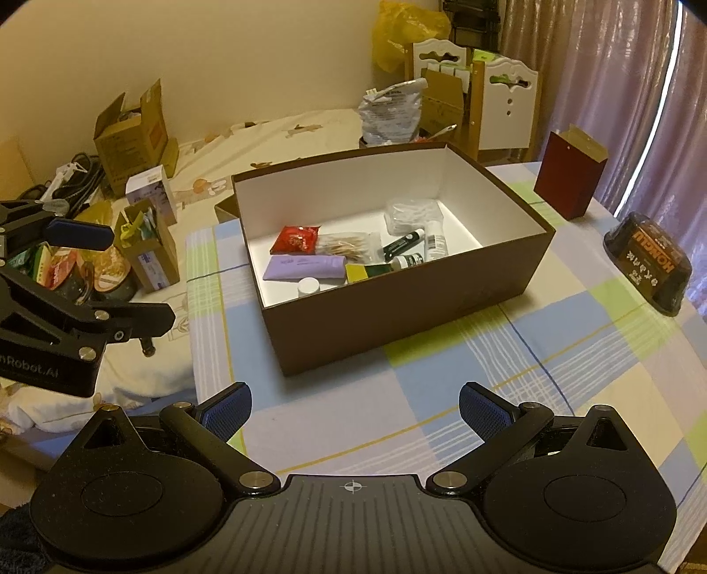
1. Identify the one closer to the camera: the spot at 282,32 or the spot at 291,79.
spot at 282,32
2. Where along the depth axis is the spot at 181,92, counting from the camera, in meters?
1.167
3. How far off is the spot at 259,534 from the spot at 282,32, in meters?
1.712
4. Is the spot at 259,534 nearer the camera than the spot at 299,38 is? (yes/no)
Yes
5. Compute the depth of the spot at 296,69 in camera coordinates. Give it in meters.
1.292
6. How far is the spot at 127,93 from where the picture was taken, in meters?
1.034
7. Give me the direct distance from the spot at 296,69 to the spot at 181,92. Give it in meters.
0.570
